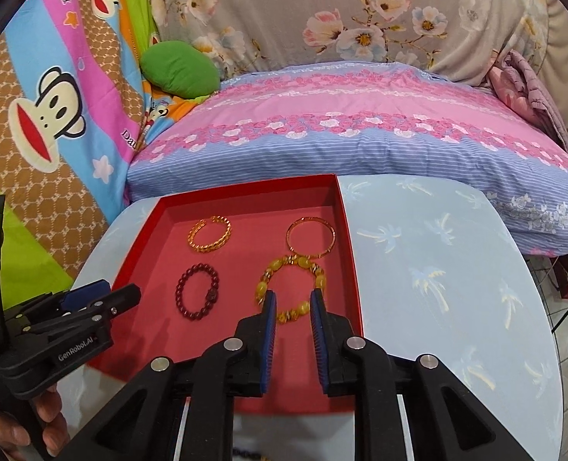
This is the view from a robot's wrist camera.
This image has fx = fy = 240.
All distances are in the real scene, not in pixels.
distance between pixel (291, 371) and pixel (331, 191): 205mm
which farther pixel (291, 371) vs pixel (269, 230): pixel (269, 230)
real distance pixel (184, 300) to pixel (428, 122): 530mm
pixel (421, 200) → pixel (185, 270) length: 313mm
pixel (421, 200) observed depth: 281mm
